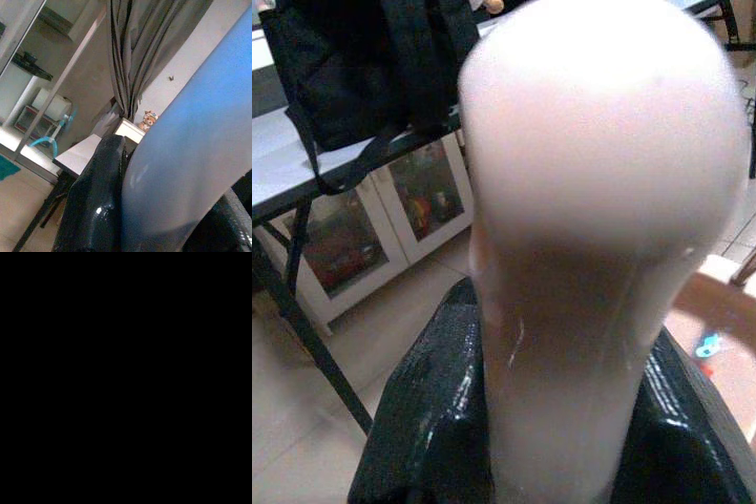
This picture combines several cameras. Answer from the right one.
[request] Can you tell if the spot at (496, 445) is closer to the camera than the spot at (431, 100)? Reply YES or NO.
[reply] YES
[request] Which is the closer of the two, the spot at (343, 56) or the spot at (640, 216)?
[reply] Of the spot at (343, 56) and the spot at (640, 216), the shallower in depth is the spot at (640, 216).
[request] Is the spot at (399, 55) more distant from the camera than 30 centimeters? Reply YES or NO.
[reply] YES
[request] Estimate the distance between the camera and the spot at (739, 179).
[reply] From where the picture was taken, the spot at (739, 179) is about 6.4 centimeters away.
